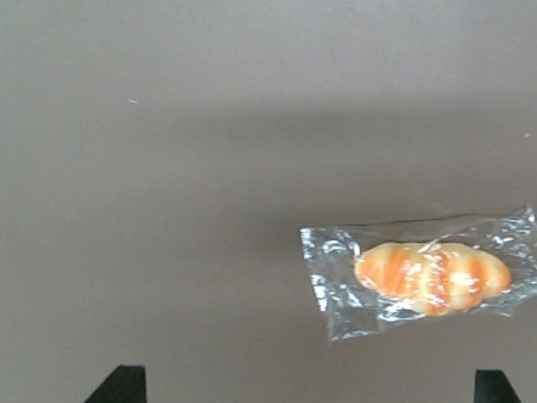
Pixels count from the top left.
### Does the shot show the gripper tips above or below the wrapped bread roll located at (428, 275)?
below

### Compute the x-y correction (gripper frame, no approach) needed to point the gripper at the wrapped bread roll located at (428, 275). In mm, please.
82 millimetres right; 86 millimetres down

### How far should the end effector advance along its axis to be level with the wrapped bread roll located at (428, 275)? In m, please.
roughly 0.294 metres

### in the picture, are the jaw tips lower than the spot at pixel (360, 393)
no

